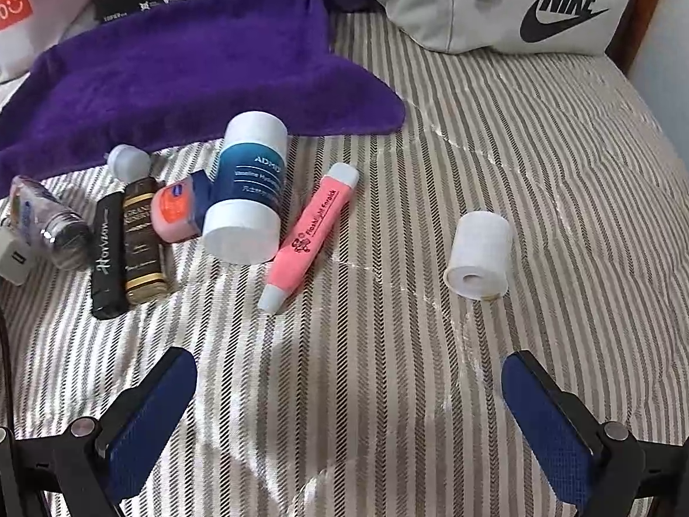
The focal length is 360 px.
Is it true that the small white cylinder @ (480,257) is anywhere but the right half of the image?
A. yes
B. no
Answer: B. no
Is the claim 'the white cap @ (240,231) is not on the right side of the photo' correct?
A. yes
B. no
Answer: A. yes
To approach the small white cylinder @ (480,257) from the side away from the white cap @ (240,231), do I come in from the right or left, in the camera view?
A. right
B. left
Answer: A. right
